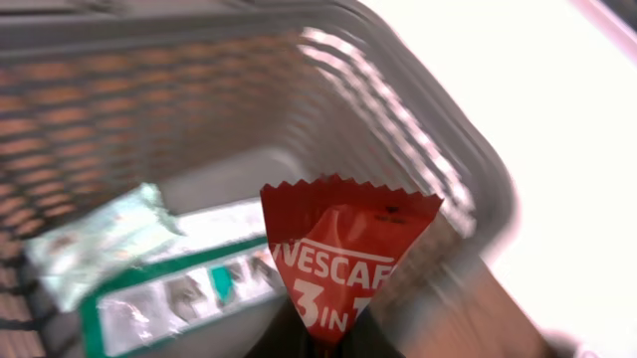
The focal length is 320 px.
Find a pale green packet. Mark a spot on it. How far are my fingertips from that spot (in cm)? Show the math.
Where the fingertips would meet: pixel (317, 293), depth ≈ 9.5 cm
Pale green packet: pixel (85, 252), depth ≈ 32.8 cm
Ahead = object depth - fingertip depth = 32.8 - 9.5 = 23.3 cm
Right of the fingertips ≈ -24.1 cm
Down from the fingertips ≈ 4.1 cm
Distance = sqrt(ahead^2 + right^2 + down^2) = sqrt(23.3^2 + (-24.1)^2 + 4.1^2) = 33.8 cm
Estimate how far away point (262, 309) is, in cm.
39.5
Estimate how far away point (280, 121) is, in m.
0.483
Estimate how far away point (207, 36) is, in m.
0.293
